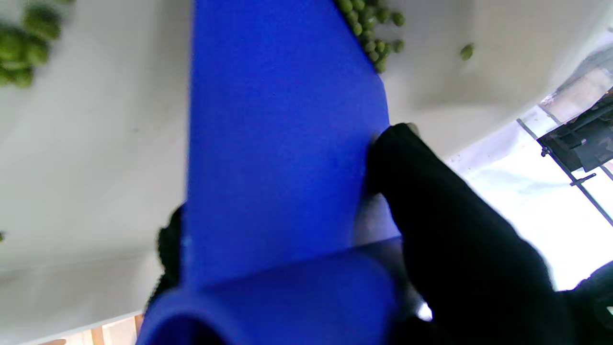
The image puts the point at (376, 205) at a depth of 9.0 centimeters.
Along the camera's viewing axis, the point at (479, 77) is 16.9 centimeters out.
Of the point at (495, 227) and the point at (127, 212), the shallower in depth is the point at (495, 227).
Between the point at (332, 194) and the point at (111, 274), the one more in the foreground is the point at (332, 194).
